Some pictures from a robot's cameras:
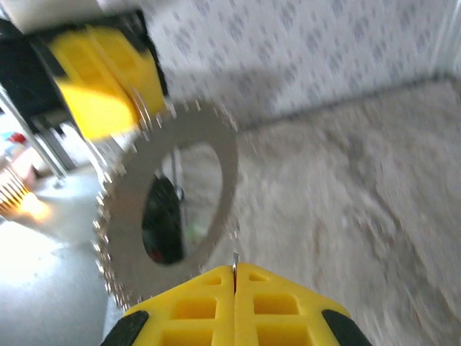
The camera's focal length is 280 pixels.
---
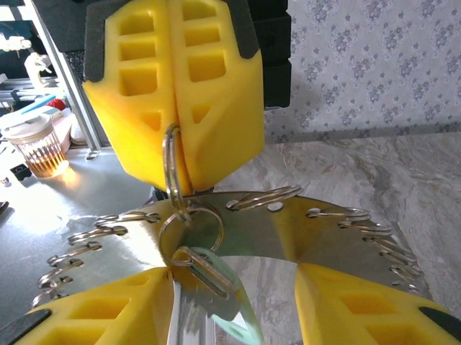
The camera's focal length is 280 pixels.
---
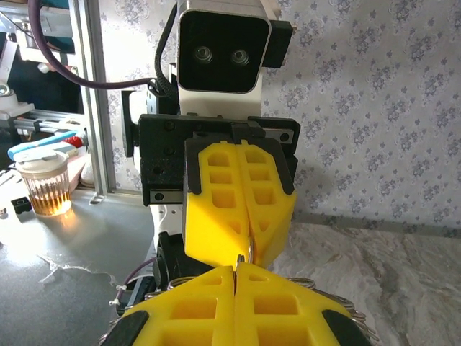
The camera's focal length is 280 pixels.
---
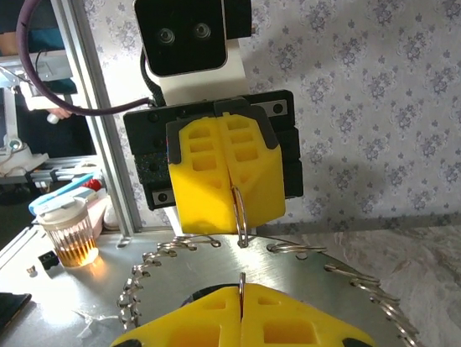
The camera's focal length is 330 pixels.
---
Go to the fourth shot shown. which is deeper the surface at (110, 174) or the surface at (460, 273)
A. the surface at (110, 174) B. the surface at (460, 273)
A.
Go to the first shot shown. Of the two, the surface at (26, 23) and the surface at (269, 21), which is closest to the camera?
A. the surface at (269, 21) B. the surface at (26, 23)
B.
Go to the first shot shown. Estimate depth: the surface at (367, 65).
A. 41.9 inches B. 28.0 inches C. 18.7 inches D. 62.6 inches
B.
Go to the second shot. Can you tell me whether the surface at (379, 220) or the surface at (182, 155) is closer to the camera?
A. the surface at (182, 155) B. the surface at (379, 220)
A.
